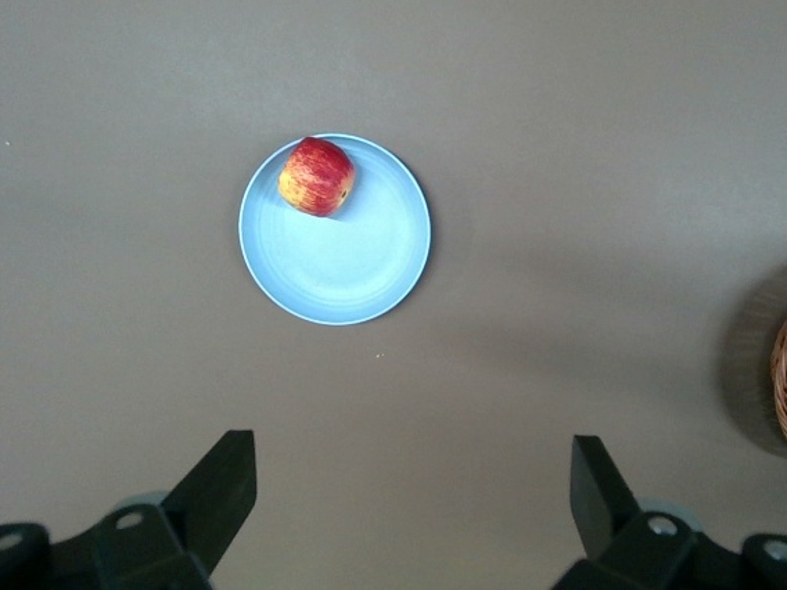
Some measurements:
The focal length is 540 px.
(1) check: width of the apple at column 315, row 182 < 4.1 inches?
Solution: Yes.
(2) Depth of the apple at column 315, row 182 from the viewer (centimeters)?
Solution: 50.4 centimeters.
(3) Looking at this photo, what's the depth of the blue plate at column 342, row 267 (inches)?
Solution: 23.0 inches.
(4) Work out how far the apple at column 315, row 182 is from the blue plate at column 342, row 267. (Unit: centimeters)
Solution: 11.4 centimeters.
